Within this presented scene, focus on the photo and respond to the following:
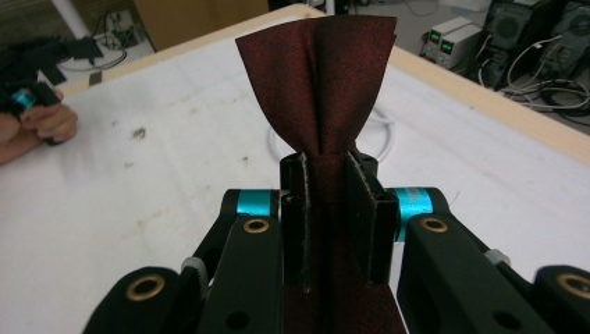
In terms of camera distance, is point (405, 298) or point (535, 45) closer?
point (405, 298)

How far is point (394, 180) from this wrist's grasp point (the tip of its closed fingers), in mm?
193

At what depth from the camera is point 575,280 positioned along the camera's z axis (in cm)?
5.3

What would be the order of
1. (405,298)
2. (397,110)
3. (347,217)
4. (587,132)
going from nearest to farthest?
1. (405,298)
2. (347,217)
3. (397,110)
4. (587,132)

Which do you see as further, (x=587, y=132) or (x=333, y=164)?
(x=587, y=132)

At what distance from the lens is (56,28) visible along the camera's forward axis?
222.6 centimetres

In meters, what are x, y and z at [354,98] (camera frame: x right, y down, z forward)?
(0.018, -0.020, 0.090)

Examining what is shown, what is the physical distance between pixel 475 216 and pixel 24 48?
0.495 meters

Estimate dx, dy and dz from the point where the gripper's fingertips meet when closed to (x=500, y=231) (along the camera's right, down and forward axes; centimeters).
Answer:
(15.4, 4.5, 12.6)

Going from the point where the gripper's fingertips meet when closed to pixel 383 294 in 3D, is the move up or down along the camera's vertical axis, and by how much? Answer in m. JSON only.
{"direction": "down", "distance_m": 0.030}

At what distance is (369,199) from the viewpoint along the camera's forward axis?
0.245 feet

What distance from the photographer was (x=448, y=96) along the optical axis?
0.362 metres

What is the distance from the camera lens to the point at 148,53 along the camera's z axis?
1853 millimetres

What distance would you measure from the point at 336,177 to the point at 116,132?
1.269ft

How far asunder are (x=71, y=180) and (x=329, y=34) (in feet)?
1.197

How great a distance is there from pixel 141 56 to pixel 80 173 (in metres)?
1.774

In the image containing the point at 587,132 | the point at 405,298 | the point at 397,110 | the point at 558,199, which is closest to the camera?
the point at 405,298

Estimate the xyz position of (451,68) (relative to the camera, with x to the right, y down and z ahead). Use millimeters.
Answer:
(791, -492, 1518)

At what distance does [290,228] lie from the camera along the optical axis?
0.075 meters

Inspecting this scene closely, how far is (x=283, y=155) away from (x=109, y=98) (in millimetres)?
308

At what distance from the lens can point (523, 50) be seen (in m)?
1.297

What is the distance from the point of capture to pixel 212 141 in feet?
1.166

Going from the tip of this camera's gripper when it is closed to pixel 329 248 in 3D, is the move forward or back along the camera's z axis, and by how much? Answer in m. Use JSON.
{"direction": "back", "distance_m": 0.022}

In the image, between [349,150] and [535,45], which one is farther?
[535,45]

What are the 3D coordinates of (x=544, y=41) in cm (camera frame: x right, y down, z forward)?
(104.3, -52.3, 125.3)

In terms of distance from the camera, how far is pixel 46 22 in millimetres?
2187

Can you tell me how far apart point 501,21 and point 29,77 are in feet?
5.147
